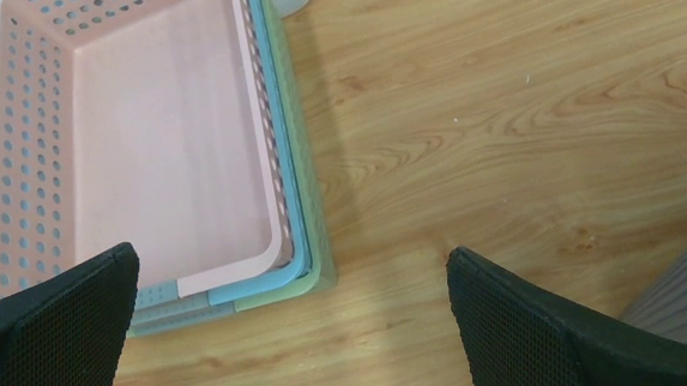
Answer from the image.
The gripper needs to line up with the pink basket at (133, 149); what side-to-side move does that take? (Unit: meters) Leave out the unit. Positive means right.
-0.138
i need the depth for the pink basket
(Unit: meters) Leave out the unit.
0.435
